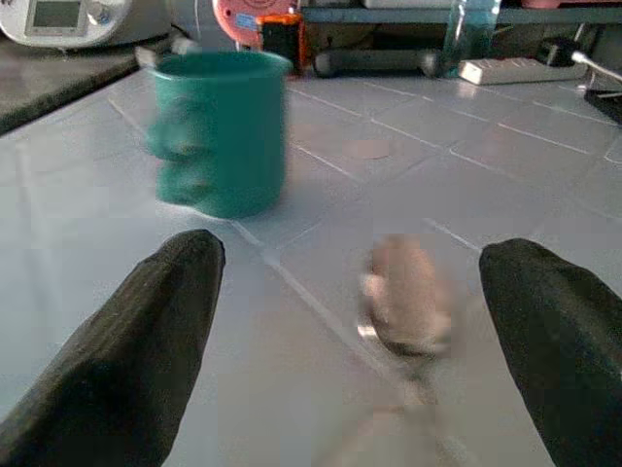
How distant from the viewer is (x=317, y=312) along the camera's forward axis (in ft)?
0.623

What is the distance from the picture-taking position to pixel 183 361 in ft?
0.245

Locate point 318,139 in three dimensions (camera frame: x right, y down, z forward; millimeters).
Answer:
(9, -83, 371)

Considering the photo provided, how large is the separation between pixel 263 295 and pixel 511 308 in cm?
13.4

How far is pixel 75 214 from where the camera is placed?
259 mm

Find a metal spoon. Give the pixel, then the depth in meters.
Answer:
(404, 302), 0.177 meters

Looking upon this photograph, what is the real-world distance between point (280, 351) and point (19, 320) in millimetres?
122

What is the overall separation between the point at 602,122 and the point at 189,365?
1.702 feet

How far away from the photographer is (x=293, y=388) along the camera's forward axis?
0.505 feet

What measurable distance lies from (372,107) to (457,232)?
0.253 metres

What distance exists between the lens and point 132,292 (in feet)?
0.226

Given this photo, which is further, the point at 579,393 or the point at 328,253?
the point at 328,253

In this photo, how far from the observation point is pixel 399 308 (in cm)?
17.6

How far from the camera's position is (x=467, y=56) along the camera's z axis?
1.930ft

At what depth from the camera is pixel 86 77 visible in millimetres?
583

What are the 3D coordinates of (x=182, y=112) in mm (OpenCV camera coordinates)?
(-63, -57, 196)

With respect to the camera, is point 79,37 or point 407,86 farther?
point 79,37

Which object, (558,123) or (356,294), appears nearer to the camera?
(356,294)
